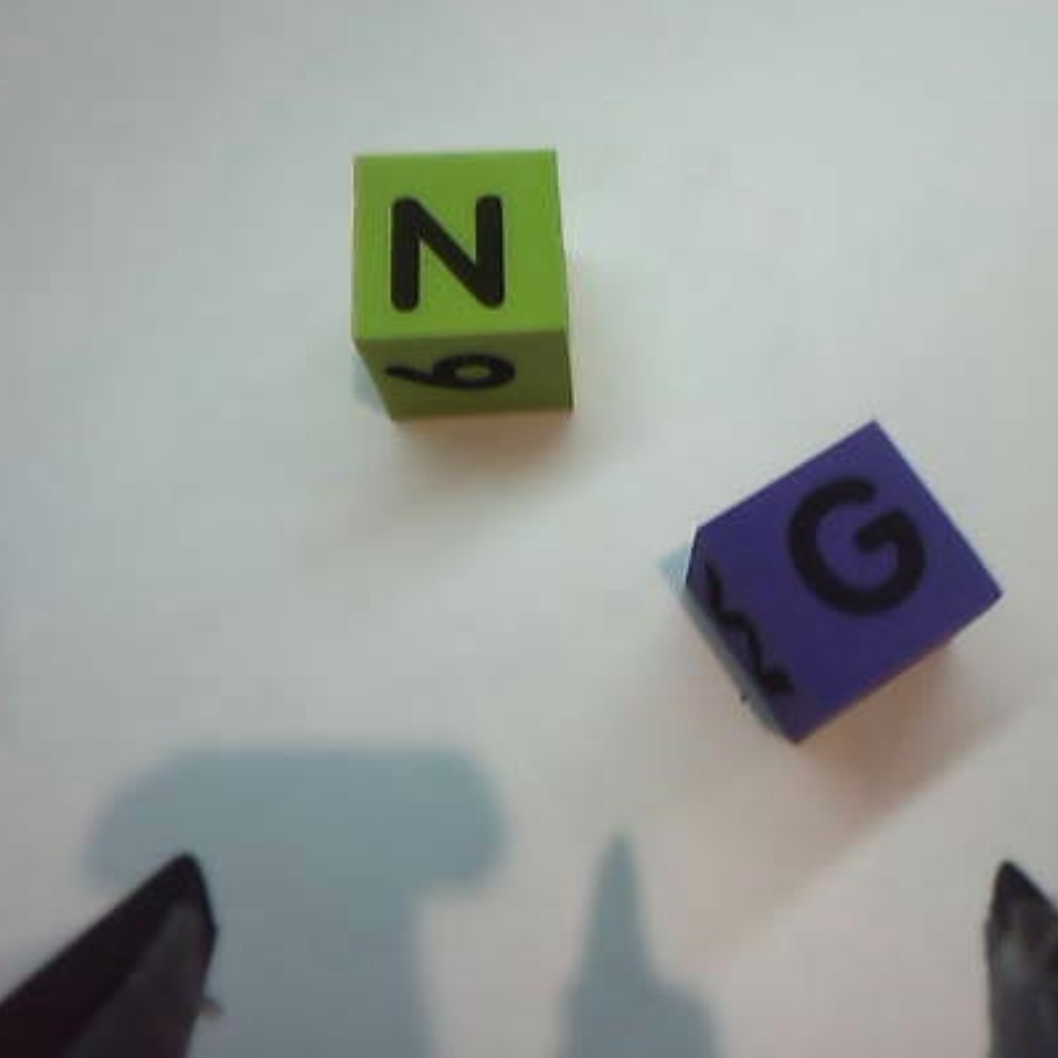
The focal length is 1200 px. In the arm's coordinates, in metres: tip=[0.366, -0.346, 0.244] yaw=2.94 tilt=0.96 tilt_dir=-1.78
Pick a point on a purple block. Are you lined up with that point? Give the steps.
Purple block: pixel (838, 572)
Where the gripper would land if it went straight down: (650, 976)
Gap right in the picture ≈ 0.039 m
Gap up in the picture ≈ 0.080 m
Picture right, in the arm's axes = (cos(yaw), sin(yaw)) = (cos(2.94), sin(2.94)) = (-0.980, 0.200)
Picture up, in the arm's axes = (-sin(yaw), cos(yaw)) = (-0.200, -0.980)
Move = gap right · picture right + gap up · picture up = 0.039 · (-0.980, 0.200) + 0.080 · (-0.200, -0.980) = (-0.054, -0.071) m
New position = tip + move = (0.366, -0.346) + (-0.054, -0.071) = (0.312, -0.417) m
Distance to move = √((-0.054)² + (-0.071)²) = 0.089 m
Lined up (within 0.02 m)? 0.089 ≥ 0.02, so no
